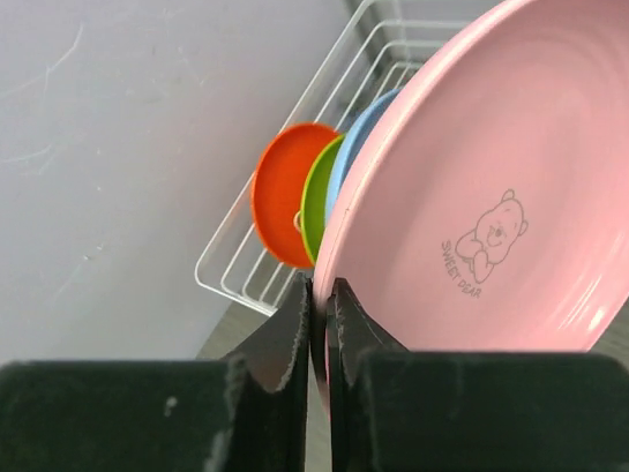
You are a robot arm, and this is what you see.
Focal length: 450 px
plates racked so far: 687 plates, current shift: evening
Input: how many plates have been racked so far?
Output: 687 plates have been racked so far.
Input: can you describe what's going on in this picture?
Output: a dark gripper is holding a pink plate with a little bear drawing on it. behind it there's a white wire rack with orange, green and blue dishes standing in it. a plain pale grey surface fills the upper left.
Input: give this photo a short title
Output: gripper holding a pink plate by a dish rack
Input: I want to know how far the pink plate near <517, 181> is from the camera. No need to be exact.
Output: about 7 inches
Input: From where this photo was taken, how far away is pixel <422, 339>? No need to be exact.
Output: about 7 inches
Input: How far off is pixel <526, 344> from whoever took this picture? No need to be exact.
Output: about 9 inches
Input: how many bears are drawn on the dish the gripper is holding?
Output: just one bear
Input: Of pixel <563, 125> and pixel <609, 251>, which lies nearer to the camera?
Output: pixel <563, 125>
